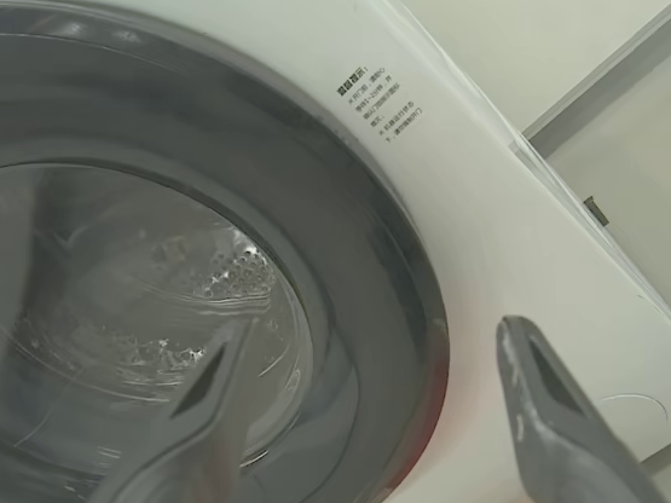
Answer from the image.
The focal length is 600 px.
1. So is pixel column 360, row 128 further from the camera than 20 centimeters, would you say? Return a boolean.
true
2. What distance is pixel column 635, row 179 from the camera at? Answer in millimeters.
about 883 millimeters
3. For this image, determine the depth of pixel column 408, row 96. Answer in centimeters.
about 38.5 centimeters
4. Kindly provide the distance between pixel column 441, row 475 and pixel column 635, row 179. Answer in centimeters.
about 58.7 centimeters
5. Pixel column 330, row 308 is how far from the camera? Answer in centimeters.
about 43.8 centimeters
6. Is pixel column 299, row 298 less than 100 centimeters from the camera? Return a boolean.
true
